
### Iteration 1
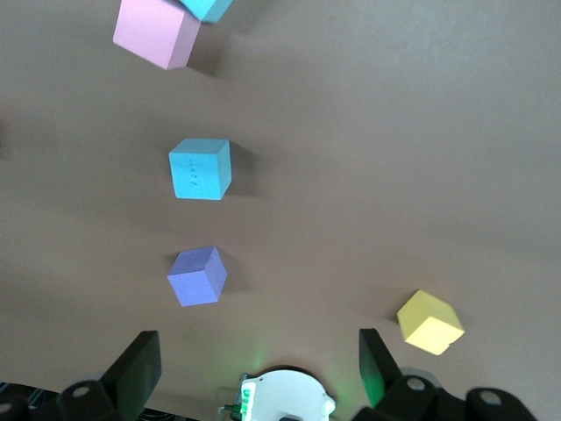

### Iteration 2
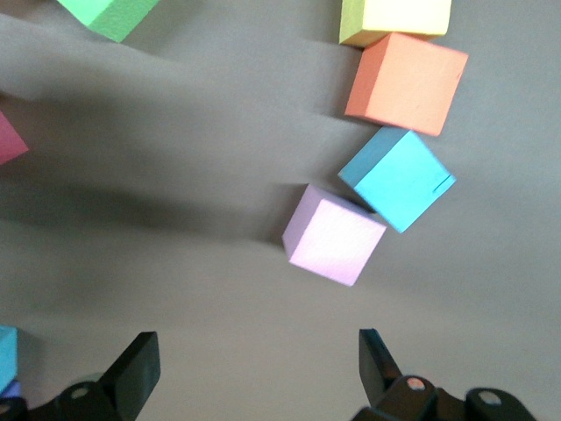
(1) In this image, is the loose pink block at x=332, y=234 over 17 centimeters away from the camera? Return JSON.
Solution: {"estimate": true}
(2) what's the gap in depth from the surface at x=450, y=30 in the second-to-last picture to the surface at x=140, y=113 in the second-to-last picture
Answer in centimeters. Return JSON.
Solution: {"estimate_cm": 7.4}
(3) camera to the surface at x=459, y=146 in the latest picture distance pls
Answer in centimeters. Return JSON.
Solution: {"estimate_cm": 32.6}
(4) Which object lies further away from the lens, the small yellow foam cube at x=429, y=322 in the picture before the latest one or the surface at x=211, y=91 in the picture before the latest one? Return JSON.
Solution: {"estimate": "small yellow foam cube at x=429, y=322 in the picture before the latest one"}
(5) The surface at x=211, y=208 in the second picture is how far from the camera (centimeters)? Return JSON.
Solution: {"estimate_cm": 32.2}
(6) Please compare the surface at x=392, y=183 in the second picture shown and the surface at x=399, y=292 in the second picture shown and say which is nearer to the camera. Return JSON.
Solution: {"estimate": "surface at x=392, y=183 in the second picture shown"}
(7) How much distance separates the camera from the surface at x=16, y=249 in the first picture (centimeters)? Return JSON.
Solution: {"estimate_cm": 56.7}
